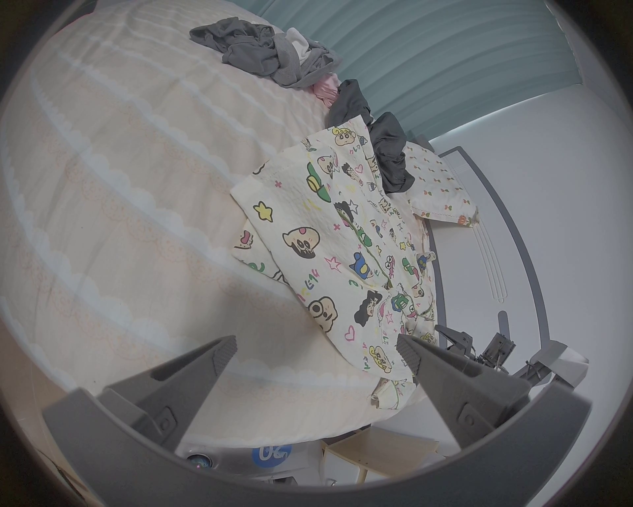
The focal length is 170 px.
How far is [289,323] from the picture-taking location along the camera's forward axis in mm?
160

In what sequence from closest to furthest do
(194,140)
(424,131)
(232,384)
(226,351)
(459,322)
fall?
1. (226,351)
2. (232,384)
3. (194,140)
4. (459,322)
5. (424,131)

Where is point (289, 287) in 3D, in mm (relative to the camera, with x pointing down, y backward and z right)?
(35, -171, -27)

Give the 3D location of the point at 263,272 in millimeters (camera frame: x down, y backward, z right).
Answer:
(18, -152, -48)

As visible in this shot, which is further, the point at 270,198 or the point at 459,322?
the point at 459,322

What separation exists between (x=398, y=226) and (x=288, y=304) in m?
0.394

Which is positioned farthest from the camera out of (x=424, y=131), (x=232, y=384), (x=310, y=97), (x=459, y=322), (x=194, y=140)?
(x=424, y=131)

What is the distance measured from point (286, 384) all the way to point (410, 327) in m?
0.310

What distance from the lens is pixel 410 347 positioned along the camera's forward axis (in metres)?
0.080

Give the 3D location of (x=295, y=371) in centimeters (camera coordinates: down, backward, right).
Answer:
(11.6, -14.7, -2.0)

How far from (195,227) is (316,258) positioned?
0.124 m

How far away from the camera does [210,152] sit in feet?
0.474

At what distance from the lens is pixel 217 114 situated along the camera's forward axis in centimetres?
15.8

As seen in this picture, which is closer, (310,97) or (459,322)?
(310,97)

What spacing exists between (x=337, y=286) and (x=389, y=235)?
0.251 metres

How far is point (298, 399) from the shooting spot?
139mm

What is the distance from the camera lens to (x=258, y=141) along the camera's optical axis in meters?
0.193

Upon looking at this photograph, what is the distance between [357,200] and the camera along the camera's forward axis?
0.998 feet

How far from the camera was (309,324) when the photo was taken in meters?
0.175

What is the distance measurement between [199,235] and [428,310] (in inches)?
20.11

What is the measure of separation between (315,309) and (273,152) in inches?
8.03

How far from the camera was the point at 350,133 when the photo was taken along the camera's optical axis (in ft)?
1.016

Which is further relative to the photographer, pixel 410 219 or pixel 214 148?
pixel 410 219
